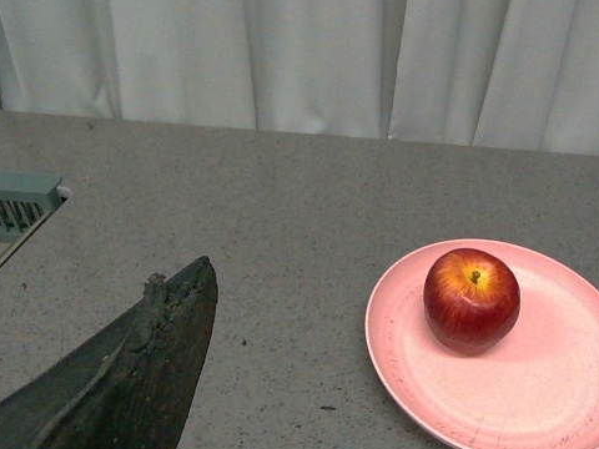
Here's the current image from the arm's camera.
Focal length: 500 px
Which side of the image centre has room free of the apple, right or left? left
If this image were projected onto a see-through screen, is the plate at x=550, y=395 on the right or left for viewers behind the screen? left
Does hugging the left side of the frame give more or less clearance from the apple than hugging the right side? more
